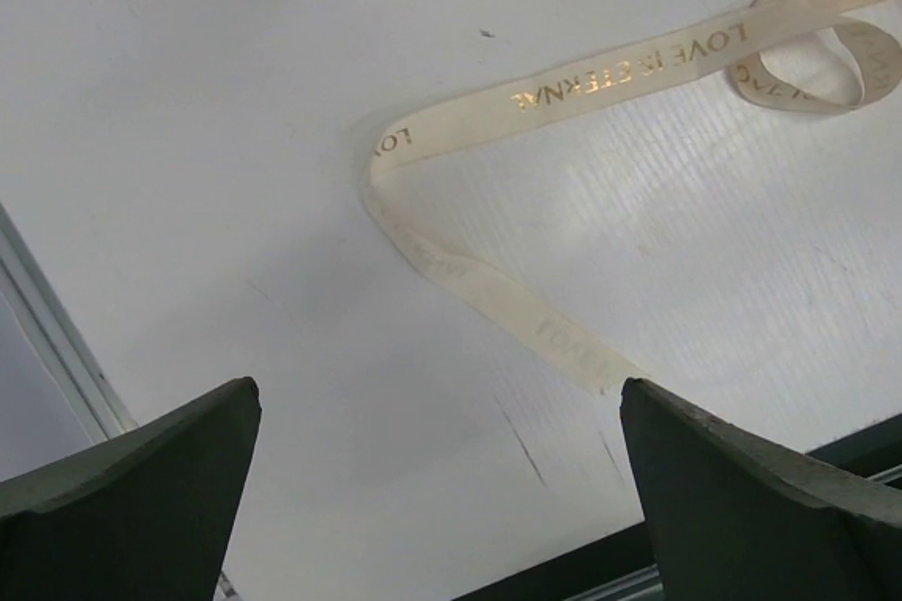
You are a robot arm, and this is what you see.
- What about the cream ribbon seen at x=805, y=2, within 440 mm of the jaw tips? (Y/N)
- Y
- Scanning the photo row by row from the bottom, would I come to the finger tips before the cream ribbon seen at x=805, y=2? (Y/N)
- Y
